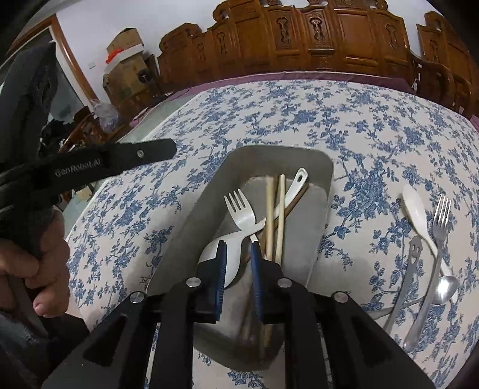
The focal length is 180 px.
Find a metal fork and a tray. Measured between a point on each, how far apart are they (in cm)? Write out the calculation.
Metal fork: at (242, 212), depth ≈ 20.8 cm
Tray: at (230, 340), depth ≈ 13.7 cm
Gap in the image plane ≈ 11.9 cm
Depth gap = 20.8 - 13.7 = 7.1 cm
Straight-line distance = √(gap in the image plane² + depth gap²) = √(11.9² + 7.1²) = 13.9 cm
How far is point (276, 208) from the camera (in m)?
0.203
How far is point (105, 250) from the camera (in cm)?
26.4
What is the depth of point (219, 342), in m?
0.137
